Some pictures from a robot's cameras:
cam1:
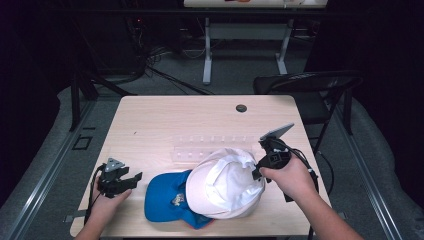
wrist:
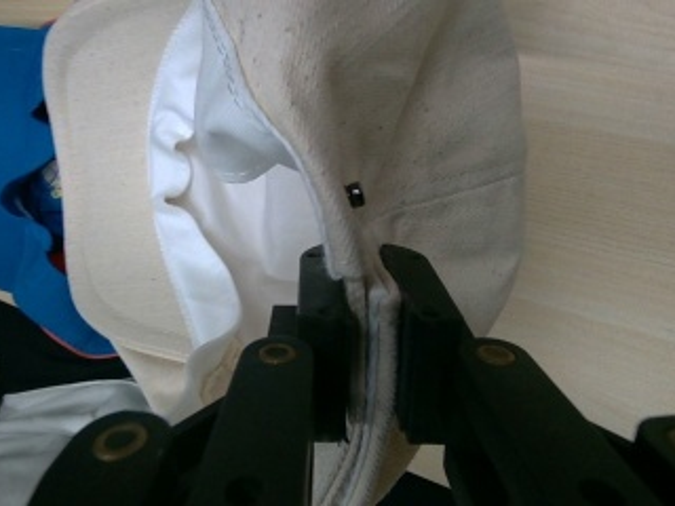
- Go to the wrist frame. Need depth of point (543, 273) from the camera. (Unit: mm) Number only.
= 218
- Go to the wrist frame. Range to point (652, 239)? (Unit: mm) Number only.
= 204
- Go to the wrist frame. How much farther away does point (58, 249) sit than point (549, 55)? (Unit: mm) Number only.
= 69
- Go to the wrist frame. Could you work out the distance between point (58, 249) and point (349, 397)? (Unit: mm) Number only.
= 262
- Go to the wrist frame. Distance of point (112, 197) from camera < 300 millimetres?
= Yes
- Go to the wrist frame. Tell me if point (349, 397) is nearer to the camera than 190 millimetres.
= Yes
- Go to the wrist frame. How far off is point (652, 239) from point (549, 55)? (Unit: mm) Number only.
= 92
